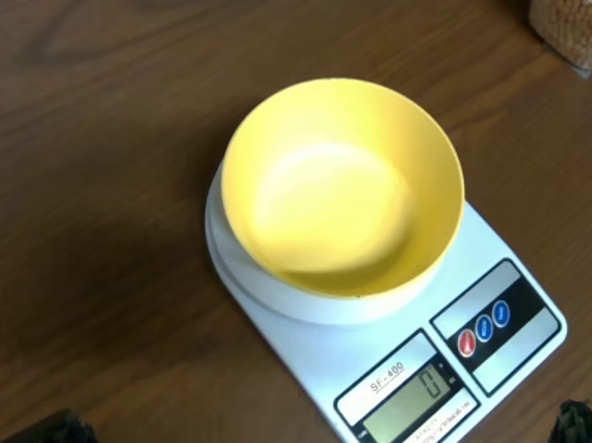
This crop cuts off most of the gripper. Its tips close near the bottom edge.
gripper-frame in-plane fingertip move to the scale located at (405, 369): Right 0.05 meters, then down 0.10 meters
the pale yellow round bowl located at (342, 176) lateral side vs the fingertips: Right
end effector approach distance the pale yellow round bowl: 0.21 meters
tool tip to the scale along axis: 0.15 meters
